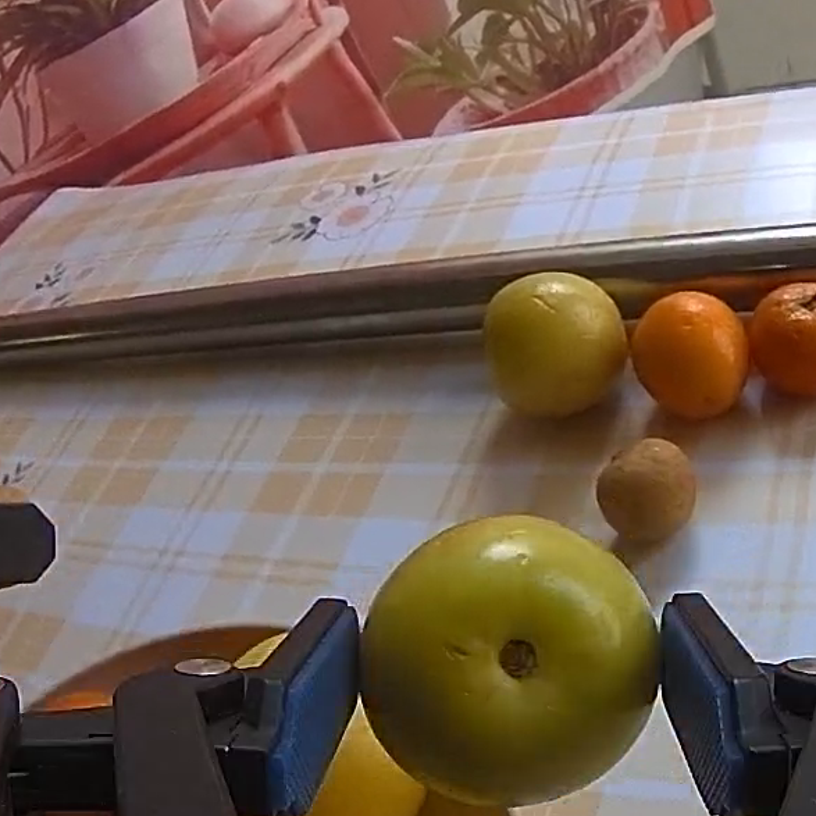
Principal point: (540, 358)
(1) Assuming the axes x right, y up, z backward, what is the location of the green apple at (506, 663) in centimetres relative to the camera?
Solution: (0.0, -3.5, -12.5)
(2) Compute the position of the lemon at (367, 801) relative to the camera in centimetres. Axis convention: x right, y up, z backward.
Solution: (-3.1, -9.1, -21.0)
